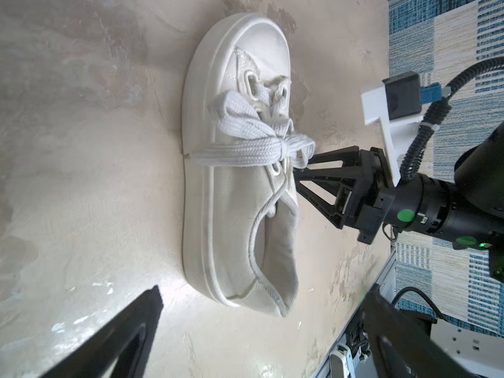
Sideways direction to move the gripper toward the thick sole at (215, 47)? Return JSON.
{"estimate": "left"}
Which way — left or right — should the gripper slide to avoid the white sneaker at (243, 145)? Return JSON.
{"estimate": "right"}
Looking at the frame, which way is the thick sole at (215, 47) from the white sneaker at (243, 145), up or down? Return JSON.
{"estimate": "up"}
